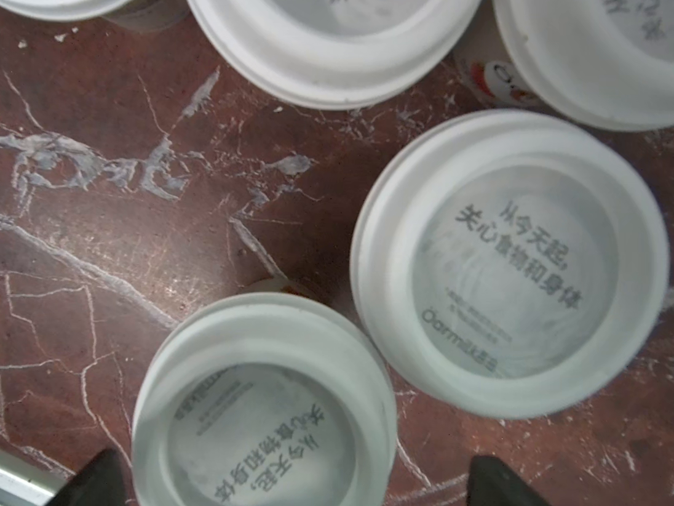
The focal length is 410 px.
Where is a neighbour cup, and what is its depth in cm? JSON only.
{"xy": [509, 260], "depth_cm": 10.4}
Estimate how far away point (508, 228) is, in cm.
10.3
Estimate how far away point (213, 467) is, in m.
0.115
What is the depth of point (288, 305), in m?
0.108
